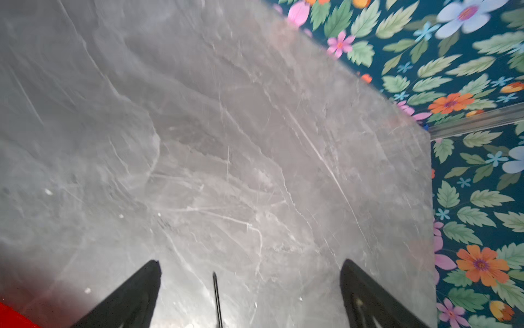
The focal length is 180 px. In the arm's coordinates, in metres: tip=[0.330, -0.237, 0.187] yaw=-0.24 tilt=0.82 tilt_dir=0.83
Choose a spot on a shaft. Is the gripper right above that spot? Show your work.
Shaft: pixel (217, 301)
Going straight down, the gripper lands at: (197, 232)
Error right in the picture ≈ 0.031 m
Error up in the picture ≈ -0.083 m
Picture right, in the arm's axes = (cos(yaw), sin(yaw)) = (cos(-0.24), sin(-0.24)) = (0.971, -0.238)
Picture up, in the arm's axes = (-sin(yaw), cos(yaw)) = (0.238, 0.971)
Move = error right × picture right + error up × picture up = 0.031 × (0.971, -0.238) + (-0.083) × (0.238, 0.971) = (0.010, -0.088) m
Goal = tip + move = (0.330, -0.237) + (0.010, -0.088) = (0.340, -0.325) m
Length of the move = √(0.010² + (-0.088)²) = 0.089 m
Lined up (within 0.02 m)? 0.089 ≥ 0.02, so no
